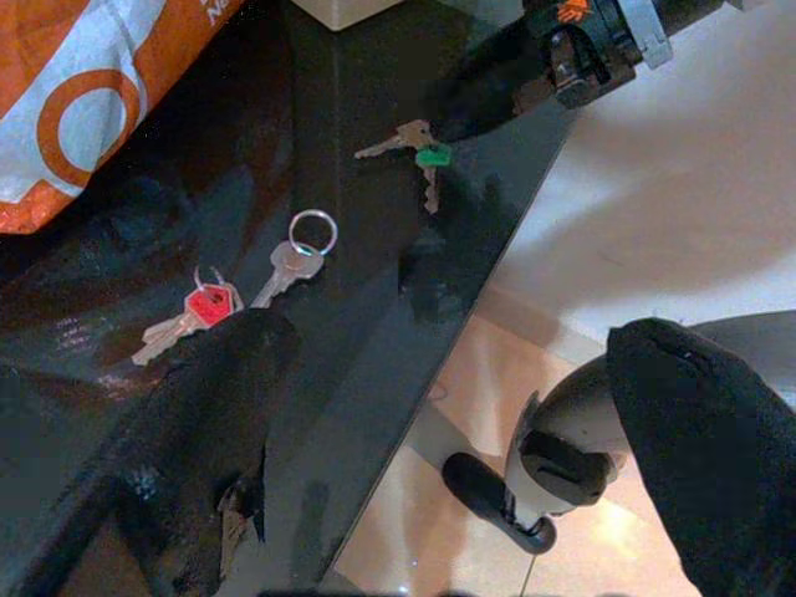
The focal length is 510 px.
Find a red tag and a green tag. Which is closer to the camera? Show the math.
Red tag: at (212, 305), depth ≈ 22.9 cm
Green tag: at (435, 156), depth ≈ 28.9 cm
Depths: 22.9 < 28.9
Answer: red tag
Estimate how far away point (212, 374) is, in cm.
7.2
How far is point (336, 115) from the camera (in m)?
0.295
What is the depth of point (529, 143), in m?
0.299
